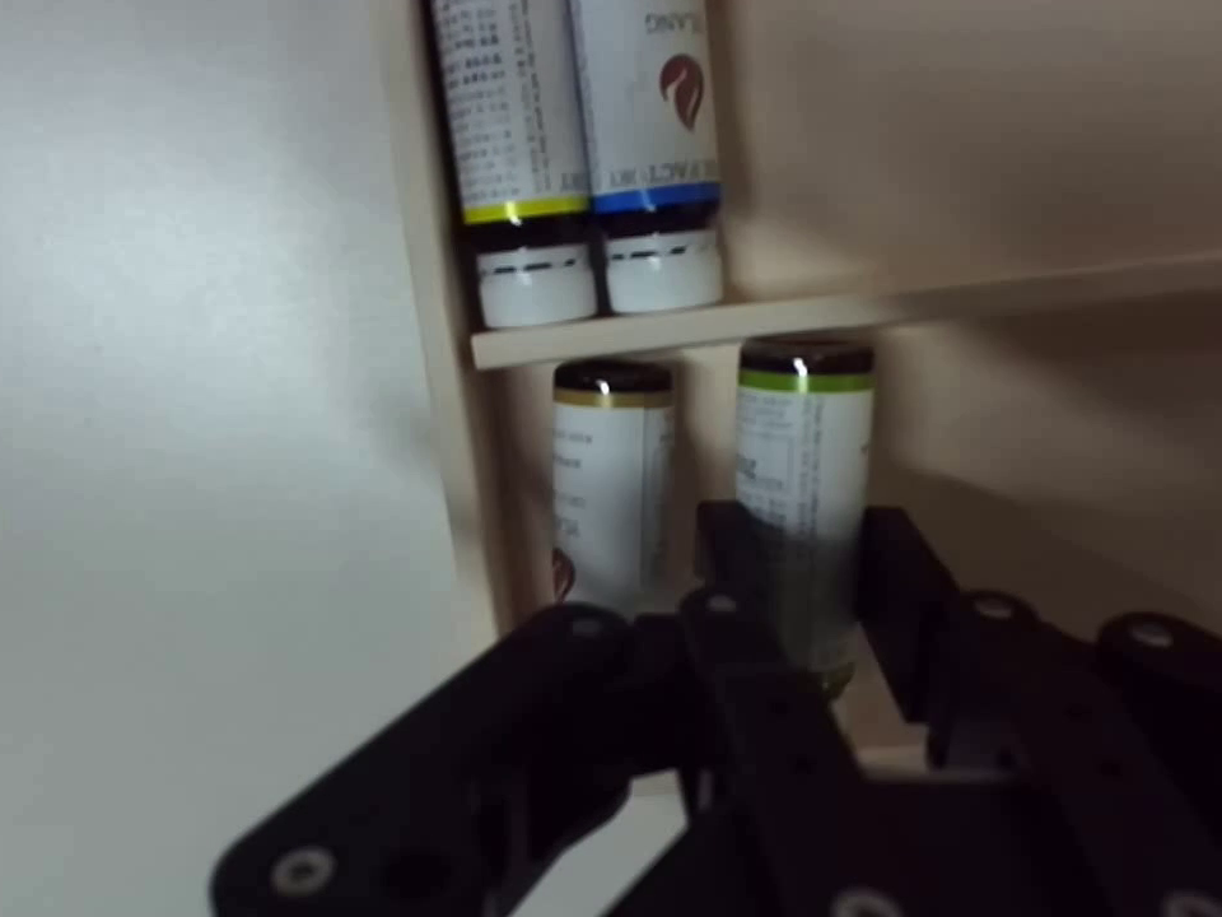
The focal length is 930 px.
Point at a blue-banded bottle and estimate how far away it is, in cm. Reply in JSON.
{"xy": [648, 110], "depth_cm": 16.3}
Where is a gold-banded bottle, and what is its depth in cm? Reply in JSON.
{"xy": [609, 485], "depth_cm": 18.0}
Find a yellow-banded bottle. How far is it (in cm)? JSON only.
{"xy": [521, 116], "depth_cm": 16.1}
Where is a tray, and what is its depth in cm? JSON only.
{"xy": [1027, 140], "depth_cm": 18.7}
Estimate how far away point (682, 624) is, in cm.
12.5
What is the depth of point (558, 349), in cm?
17.3
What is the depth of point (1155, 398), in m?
0.200
